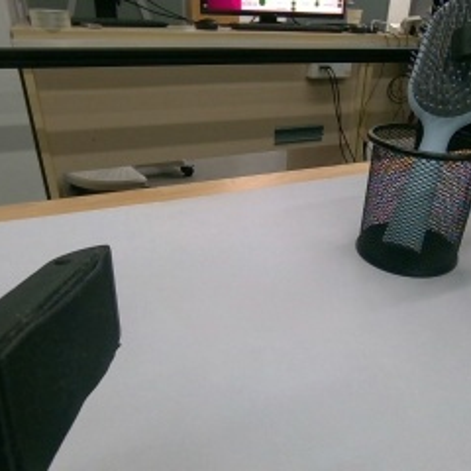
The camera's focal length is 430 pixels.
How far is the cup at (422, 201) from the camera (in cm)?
30.4
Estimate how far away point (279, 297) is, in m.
0.293
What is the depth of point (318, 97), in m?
1.571
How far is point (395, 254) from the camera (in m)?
0.321
